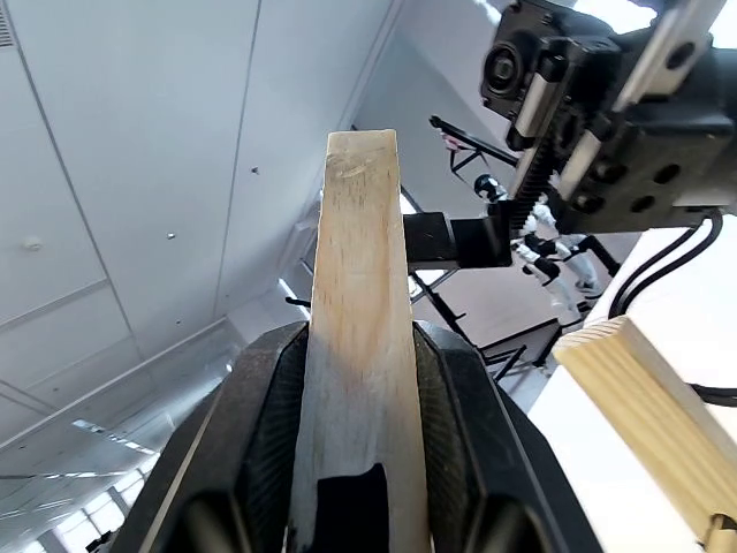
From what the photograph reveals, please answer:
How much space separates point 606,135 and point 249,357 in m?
0.15

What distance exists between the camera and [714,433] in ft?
0.56

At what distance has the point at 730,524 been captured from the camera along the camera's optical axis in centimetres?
16.3

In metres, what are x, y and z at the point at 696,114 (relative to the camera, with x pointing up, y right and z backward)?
(0.069, 0.122, -0.128)

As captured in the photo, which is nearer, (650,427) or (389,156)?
(389,156)

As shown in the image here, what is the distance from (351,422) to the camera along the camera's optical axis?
0.08m

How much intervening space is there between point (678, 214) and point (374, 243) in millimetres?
137

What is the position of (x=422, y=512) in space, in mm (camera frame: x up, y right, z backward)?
(-39, 10, -66)

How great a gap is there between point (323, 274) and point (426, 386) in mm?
47

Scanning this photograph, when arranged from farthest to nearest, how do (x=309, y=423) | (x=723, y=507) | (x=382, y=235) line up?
(x=723, y=507), (x=382, y=235), (x=309, y=423)

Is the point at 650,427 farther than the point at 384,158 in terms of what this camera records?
Yes

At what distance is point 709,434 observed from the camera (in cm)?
17.0

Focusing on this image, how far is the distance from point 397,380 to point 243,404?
0.115 feet

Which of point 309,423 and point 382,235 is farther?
point 382,235

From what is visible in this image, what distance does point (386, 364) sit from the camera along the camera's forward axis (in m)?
0.08

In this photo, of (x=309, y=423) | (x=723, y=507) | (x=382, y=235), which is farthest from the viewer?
(x=723, y=507)

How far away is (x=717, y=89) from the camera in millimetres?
132

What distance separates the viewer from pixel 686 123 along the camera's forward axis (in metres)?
0.12

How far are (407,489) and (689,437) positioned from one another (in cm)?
18.8

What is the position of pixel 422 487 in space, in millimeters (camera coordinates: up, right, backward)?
(-36, 10, -68)

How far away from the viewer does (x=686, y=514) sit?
17.9 centimetres

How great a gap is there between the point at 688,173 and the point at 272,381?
171 mm

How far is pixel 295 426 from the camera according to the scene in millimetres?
75
